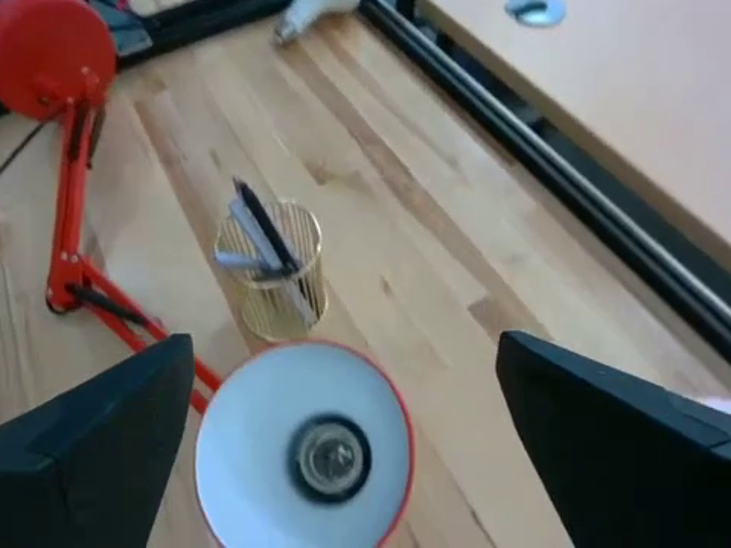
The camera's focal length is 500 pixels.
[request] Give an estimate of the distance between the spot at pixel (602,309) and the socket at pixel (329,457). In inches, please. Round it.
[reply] 11
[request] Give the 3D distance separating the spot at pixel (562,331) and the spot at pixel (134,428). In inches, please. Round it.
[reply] 17
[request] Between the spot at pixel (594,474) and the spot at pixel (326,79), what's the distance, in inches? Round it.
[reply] 24
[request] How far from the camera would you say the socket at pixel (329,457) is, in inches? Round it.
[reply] 12
